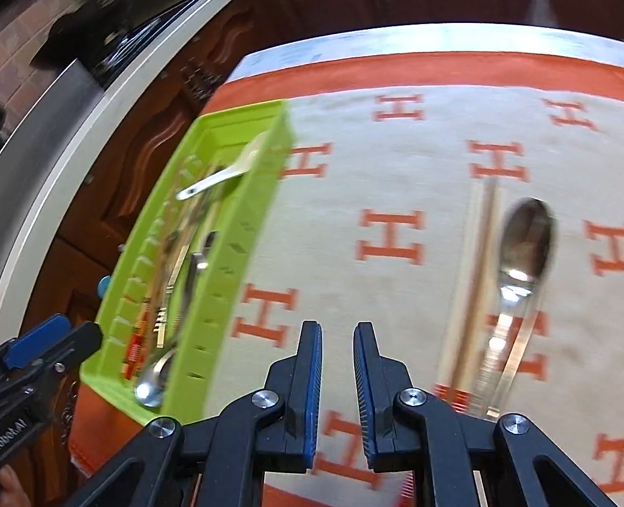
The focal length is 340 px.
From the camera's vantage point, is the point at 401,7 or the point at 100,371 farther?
the point at 401,7

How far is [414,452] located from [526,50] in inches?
17.69

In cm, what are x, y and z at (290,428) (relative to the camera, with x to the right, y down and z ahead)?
(-0.6, 4.2, 7.2)

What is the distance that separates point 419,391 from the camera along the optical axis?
0.078 m

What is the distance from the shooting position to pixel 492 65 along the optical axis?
294mm

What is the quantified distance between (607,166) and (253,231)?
1.034 feet

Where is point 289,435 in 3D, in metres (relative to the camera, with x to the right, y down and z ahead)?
(-0.006, 0.042, 0.070)

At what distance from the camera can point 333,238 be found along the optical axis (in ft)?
0.850

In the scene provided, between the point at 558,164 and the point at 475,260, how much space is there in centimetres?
12.1

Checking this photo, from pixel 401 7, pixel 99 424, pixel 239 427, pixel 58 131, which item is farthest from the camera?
pixel 401 7

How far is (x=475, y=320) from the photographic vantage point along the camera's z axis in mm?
186

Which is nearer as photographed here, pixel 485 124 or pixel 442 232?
pixel 442 232

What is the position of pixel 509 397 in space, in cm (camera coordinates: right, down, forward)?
(11.6, 8.6, 16.0)

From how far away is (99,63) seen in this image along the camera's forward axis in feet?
1.566

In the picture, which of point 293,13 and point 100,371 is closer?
point 100,371

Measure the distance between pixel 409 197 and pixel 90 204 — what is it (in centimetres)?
43.6

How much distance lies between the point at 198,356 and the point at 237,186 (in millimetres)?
174

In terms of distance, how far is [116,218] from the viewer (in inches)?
18.30

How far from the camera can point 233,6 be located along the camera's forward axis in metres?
0.648

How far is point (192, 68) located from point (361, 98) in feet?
1.423

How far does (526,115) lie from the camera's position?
248mm

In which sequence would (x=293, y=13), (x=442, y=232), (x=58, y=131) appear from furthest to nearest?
(x=293, y=13), (x=58, y=131), (x=442, y=232)

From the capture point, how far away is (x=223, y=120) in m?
0.341
